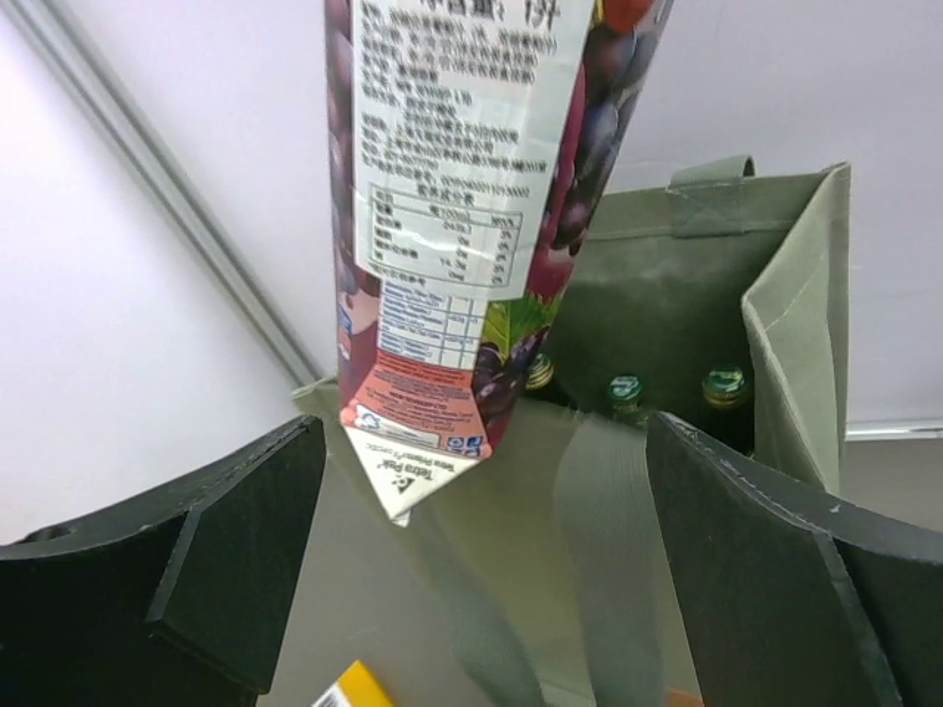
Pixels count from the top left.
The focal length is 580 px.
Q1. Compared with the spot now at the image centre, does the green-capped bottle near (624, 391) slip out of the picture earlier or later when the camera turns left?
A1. Earlier

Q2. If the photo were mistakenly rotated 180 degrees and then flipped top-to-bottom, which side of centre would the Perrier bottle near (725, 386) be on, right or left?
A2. Left

